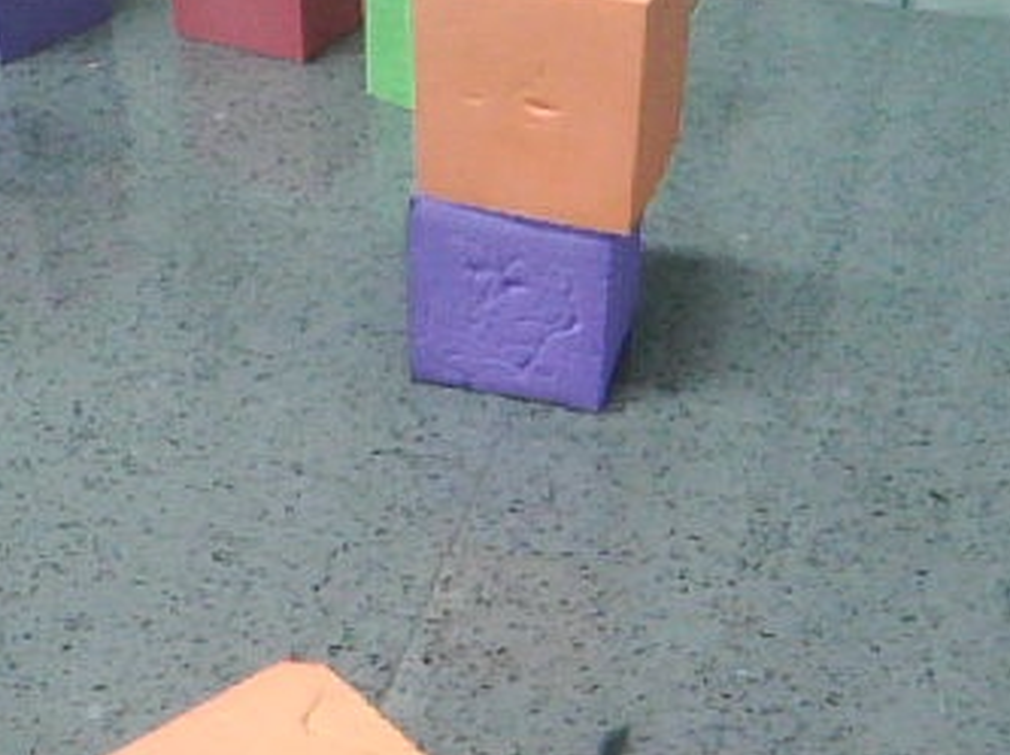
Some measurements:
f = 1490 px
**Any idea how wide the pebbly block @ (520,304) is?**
Approximately 0.064 m.

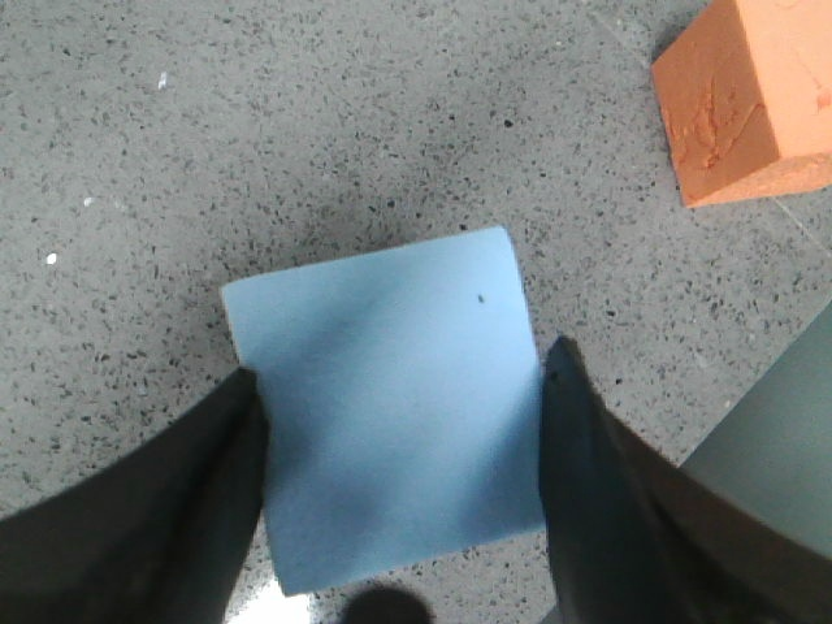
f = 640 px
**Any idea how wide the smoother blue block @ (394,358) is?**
Approximately 0.051 m.

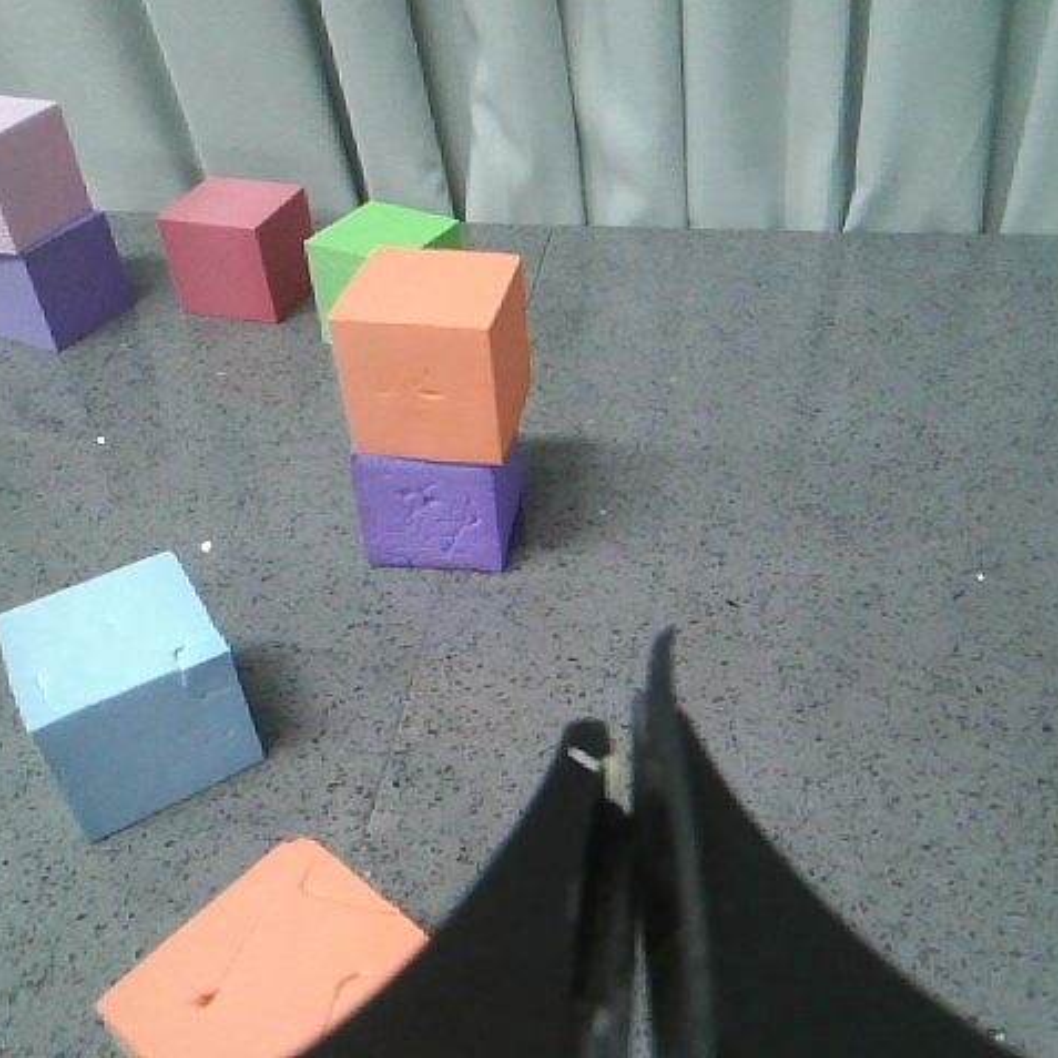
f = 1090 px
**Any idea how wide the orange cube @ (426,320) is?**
Approximately 0.078 m.

